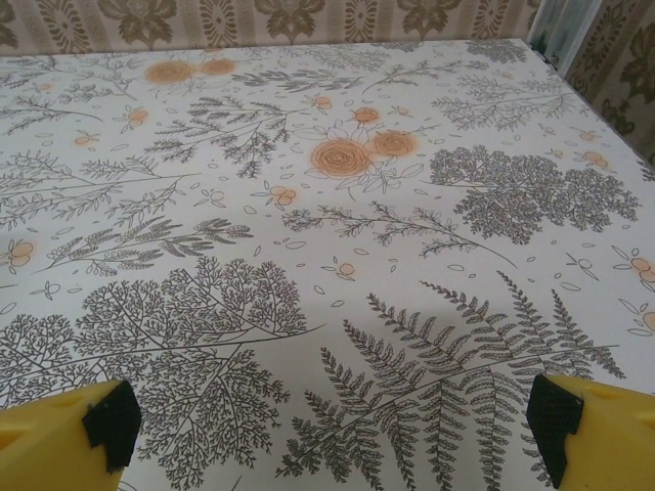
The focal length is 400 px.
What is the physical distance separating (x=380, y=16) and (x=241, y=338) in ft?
1.17

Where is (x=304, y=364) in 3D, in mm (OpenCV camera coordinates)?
(-12, 53, 178)

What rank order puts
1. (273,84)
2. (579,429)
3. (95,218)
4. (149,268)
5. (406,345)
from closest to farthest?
(579,429)
(406,345)
(149,268)
(95,218)
(273,84)

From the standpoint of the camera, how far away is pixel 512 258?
0.22 meters

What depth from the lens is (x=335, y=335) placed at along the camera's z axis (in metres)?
0.19

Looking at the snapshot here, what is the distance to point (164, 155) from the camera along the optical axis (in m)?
0.27

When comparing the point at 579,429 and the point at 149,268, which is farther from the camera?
the point at 149,268

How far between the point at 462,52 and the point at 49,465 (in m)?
0.42

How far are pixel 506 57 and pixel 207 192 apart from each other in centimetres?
30.9

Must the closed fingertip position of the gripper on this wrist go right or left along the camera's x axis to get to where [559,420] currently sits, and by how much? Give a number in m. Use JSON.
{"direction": "right", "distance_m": 0.047}

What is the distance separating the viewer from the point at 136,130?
0.28m

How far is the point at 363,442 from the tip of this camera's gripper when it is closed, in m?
0.08

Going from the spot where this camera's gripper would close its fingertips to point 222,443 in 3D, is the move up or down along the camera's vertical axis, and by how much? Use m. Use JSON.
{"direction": "down", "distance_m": 0.042}

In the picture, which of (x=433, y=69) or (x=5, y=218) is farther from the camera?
(x=433, y=69)

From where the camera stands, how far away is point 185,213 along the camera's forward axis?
9.21 inches

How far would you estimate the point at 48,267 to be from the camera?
207 millimetres

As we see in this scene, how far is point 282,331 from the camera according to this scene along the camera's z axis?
18.8 centimetres

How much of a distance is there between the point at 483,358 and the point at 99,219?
21.9 cm

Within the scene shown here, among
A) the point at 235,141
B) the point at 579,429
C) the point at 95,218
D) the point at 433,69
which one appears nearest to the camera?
the point at 579,429

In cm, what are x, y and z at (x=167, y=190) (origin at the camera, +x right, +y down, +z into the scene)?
(-10.1, -3.4, 24.5)

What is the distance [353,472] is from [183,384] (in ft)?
0.26

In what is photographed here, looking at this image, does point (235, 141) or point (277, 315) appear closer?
point (277, 315)

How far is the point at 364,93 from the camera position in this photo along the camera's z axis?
1.066ft

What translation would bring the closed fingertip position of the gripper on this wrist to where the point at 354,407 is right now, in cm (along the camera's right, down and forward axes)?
(0.9, 3.2, 7.3)

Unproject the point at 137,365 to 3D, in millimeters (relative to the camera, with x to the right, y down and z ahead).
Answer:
(-85, 53, 175)

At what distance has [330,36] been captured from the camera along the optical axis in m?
0.41

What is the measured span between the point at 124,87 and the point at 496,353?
33.0cm
